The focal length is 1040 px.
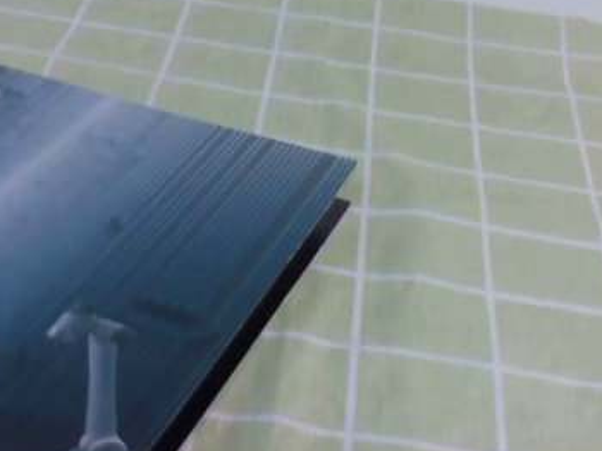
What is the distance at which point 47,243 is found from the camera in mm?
364

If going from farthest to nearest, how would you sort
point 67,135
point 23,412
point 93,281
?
point 67,135, point 93,281, point 23,412

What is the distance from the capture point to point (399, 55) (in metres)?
0.537

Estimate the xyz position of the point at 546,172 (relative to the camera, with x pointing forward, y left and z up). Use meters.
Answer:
(0.464, -0.108, 0.023)

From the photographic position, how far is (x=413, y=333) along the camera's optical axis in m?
0.364

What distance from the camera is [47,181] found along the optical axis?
394 mm

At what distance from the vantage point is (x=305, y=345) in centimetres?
35.1

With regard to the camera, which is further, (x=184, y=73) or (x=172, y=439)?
(x=184, y=73)

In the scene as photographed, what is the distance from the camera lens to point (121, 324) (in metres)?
0.335

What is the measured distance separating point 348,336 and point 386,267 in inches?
1.73

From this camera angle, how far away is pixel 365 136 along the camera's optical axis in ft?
1.536

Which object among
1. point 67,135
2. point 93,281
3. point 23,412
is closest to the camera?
point 23,412

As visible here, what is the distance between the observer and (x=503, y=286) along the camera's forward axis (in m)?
0.394

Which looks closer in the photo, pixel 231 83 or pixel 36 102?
pixel 36 102

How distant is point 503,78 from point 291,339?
0.234 meters

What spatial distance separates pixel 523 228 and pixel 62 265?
187 millimetres

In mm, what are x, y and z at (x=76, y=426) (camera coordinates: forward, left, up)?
(298, 65, -58)

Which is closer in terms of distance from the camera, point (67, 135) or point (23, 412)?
point (23, 412)

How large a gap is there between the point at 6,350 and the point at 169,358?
5.0cm

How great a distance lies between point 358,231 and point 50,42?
18.8 cm

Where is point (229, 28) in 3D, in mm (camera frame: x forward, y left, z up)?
(536, 36, 99)

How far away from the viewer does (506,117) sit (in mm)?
499

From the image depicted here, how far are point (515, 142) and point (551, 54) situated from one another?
0.095m
